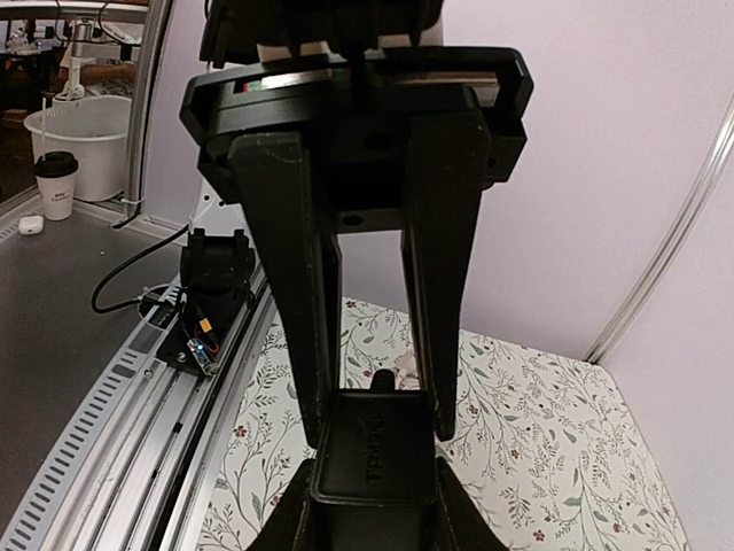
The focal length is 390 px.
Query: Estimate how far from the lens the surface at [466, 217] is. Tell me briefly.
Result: It's 8.7 cm away.
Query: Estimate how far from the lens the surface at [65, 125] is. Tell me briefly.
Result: It's 65.7 cm away.
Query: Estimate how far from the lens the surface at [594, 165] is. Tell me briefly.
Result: It's 58.5 cm away.
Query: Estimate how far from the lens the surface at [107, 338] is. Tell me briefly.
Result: It's 41.9 cm away.
